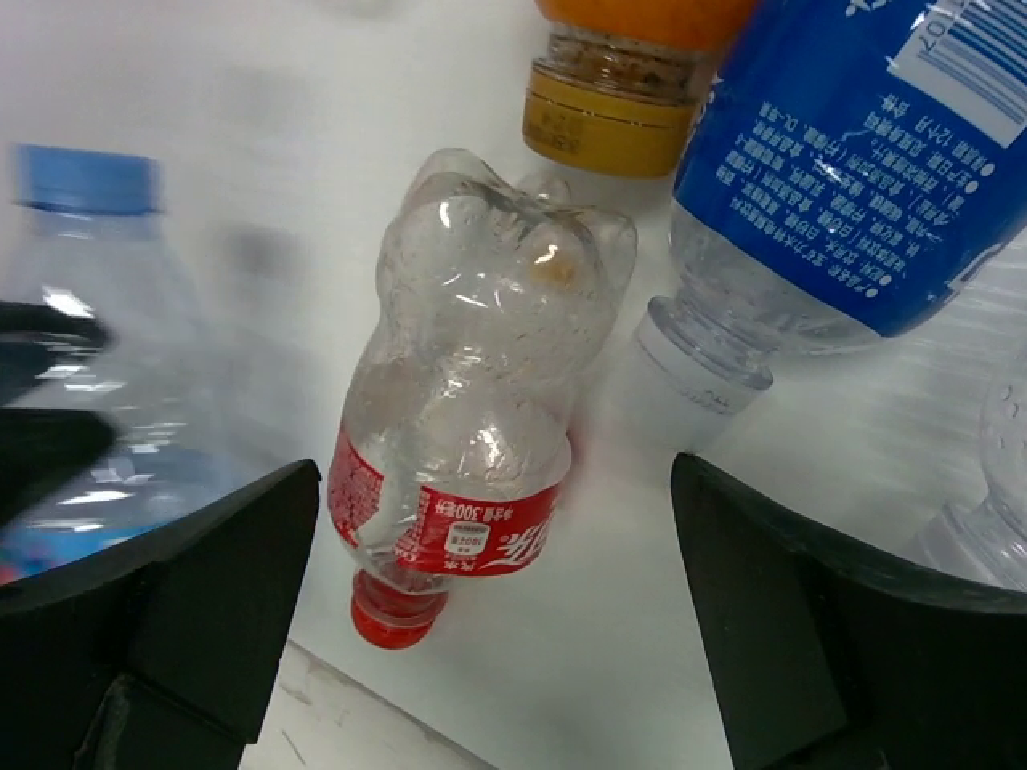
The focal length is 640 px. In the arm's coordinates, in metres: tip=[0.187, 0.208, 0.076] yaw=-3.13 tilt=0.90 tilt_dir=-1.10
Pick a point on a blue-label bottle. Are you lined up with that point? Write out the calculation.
Blue-label bottle: pixel (849, 159)
Where the gripper would land if lowered vertically: (527, 458)
Offset right in the image ≈ 0.073 m
Offset up in the image ≈ 0.060 m
Image right, in the arm's axes = (cos(yaw), sin(yaw)) = (cos(-3.13), sin(-3.13)) = (-1.000, -0.012)
Image up, in the arm's axes = (-sin(yaw), cos(yaw)) = (0.012, -1.000)
Move = offset right · image right + offset up · image up = 0.073 · (-1.000, -0.012) + 0.060 · (0.012, -1.000) = (-0.072, -0.061) m
New position = tip + move = (0.187, 0.208) + (-0.072, -0.061) = (0.115, 0.147) m
Length of the move = √((-0.072)² + (-0.061)²) = 0.094 m
Lined up (within 0.02 m)? 0.094 ≥ 0.02, so no
